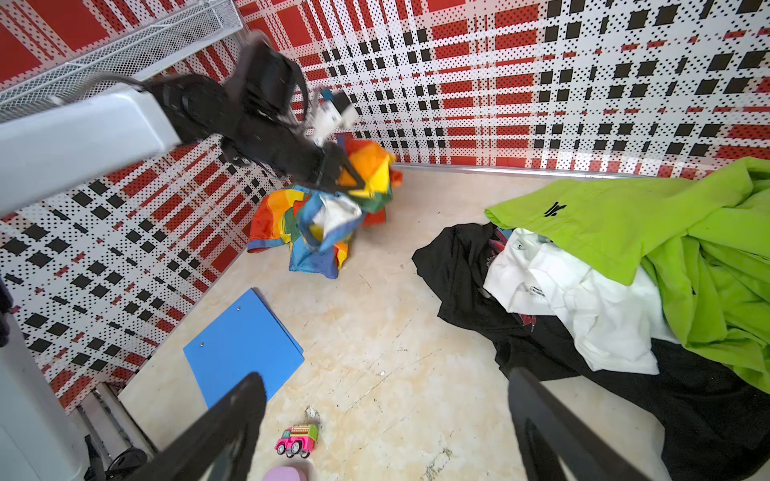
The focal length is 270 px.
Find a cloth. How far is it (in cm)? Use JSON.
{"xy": [685, 227], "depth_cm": 25.5}
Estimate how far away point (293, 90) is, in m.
0.359
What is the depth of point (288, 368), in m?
0.463
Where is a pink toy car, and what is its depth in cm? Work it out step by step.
Location: (298, 441)
Edges: (278, 440), (317, 441)
Size in the image = √((317 − 278)² + (441 − 440)²) = 39 px
True size ≈ 5.2 cm
Depth = focal length × true size / size in the image = 270 × 5.2 / 39 = 36.0 cm
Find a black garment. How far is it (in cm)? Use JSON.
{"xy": [699, 409], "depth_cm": 26.8}
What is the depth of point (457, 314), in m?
0.407
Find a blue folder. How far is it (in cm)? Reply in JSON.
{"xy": [247, 341], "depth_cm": 51.6}
